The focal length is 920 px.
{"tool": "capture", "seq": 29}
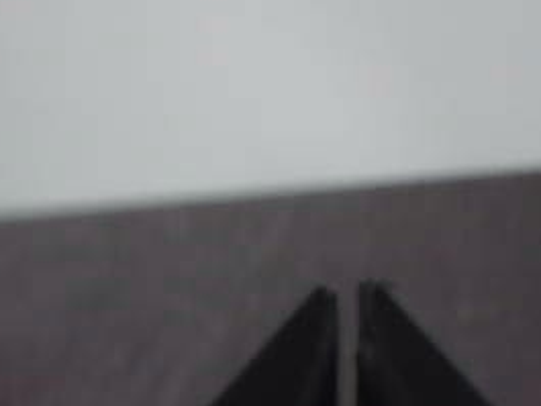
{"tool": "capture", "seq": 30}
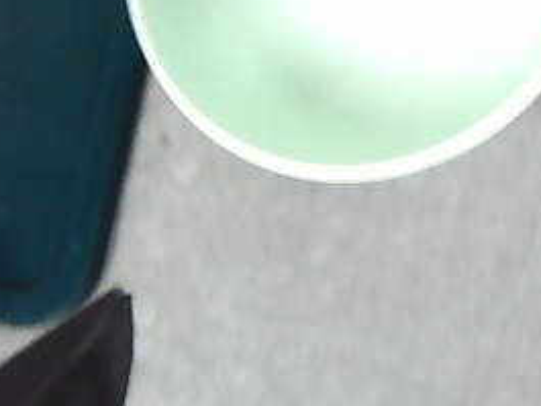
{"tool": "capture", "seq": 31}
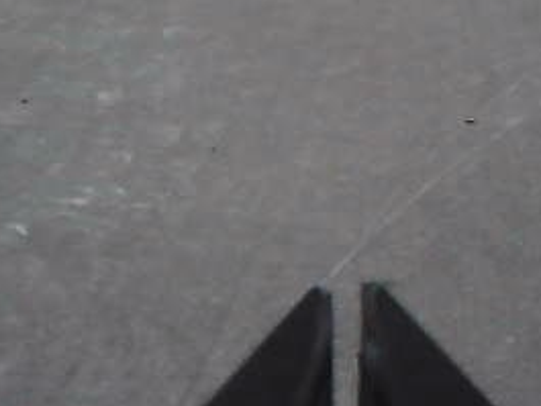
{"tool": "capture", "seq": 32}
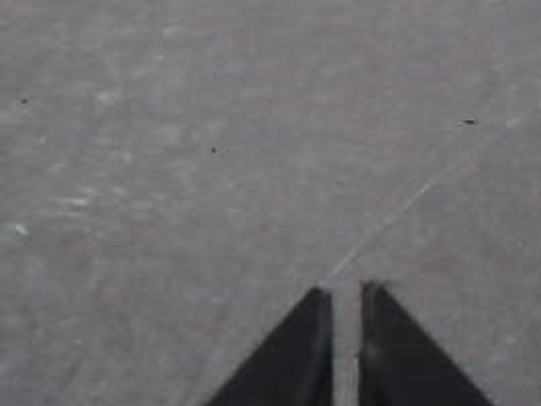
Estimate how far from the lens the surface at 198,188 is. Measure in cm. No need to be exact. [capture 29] That's 83 cm.
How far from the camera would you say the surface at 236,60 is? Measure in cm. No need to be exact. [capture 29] Depth: 76 cm.
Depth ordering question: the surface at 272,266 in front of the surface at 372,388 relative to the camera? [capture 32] no
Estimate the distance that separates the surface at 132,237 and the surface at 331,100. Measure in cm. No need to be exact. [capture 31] Roughly 15 cm in a straight line.
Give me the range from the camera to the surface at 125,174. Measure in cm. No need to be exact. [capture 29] 85 cm or so.
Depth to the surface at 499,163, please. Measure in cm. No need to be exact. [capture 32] 43 cm.
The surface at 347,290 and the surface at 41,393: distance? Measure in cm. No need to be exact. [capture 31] They're about 11 cm apart.
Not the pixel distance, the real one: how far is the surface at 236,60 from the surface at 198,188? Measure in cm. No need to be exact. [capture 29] roughly 13 cm
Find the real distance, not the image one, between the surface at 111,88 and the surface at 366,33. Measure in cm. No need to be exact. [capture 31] Close to 16 cm.
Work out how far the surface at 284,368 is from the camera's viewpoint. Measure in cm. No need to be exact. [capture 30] The camera is 30 cm from the surface at 284,368.
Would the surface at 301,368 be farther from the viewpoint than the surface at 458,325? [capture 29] no
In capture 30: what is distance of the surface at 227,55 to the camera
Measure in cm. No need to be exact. About 29 cm.
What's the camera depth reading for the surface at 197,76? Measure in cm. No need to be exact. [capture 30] Roughly 28 cm from the viewpoint.
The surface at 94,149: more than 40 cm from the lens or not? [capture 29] yes
